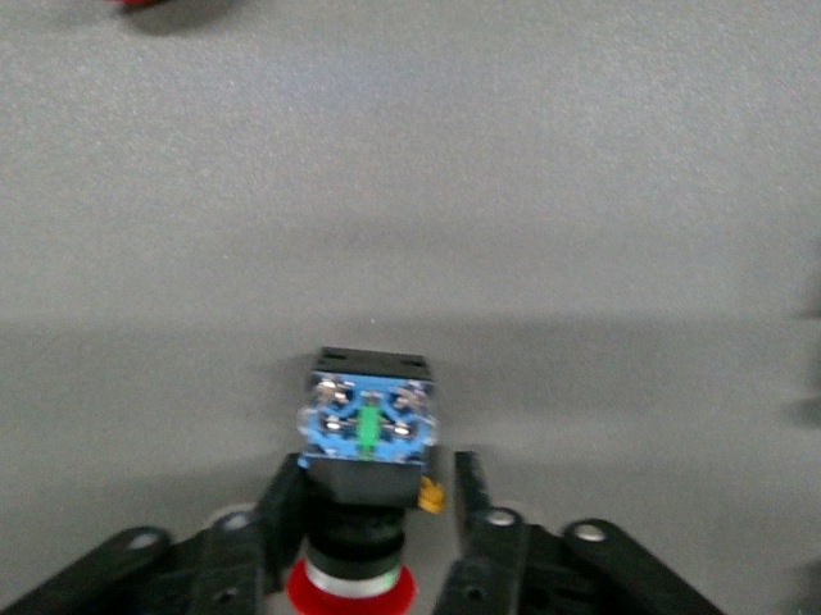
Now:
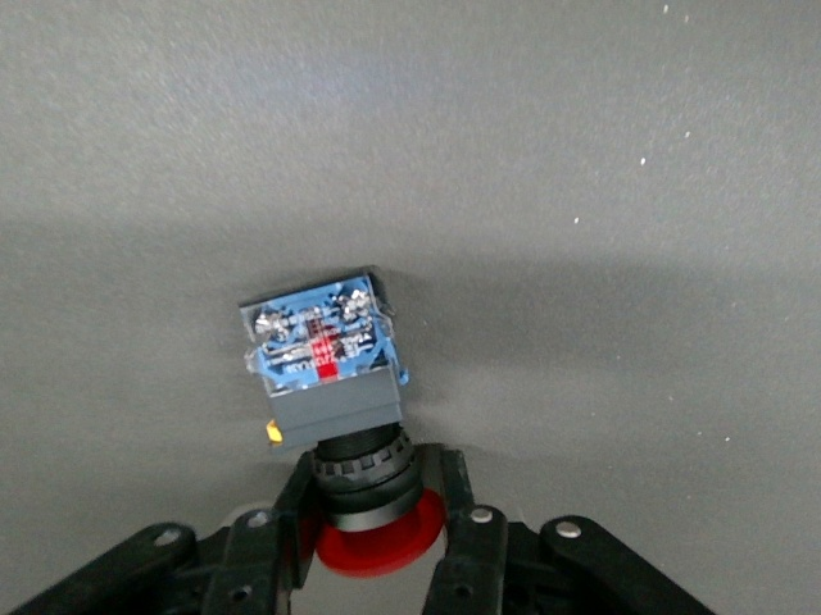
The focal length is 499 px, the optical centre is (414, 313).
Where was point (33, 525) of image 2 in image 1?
out of view
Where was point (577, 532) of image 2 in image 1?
on the gripper
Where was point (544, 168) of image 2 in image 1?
out of view
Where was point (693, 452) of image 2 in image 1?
out of view
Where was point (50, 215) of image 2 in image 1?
out of view
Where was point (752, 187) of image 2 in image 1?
out of view
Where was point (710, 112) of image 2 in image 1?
out of view
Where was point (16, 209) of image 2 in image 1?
out of view
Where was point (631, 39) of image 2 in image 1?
out of view
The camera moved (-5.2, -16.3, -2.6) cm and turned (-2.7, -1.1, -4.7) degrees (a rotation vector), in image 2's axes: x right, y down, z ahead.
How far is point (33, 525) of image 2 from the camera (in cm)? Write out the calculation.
Same point in image 1: out of view, so can't triangulate
Estimated depth: about 15.9 cm
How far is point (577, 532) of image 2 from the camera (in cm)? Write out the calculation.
Same point in image 1: it moves with the camera, so can't triangulate
Estimated depth: about 10.7 cm
